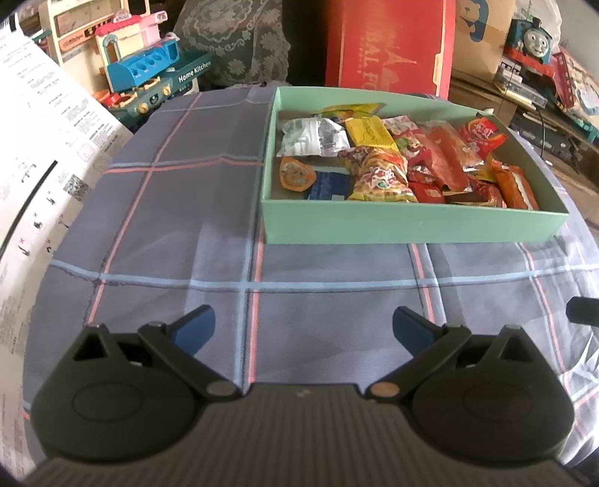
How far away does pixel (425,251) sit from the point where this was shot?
262 mm
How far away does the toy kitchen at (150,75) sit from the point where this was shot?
636 mm
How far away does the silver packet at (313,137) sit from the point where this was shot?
317 mm
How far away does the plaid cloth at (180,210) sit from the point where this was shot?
286 mm
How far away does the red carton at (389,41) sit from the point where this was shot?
548 mm
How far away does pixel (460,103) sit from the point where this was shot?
694 mm
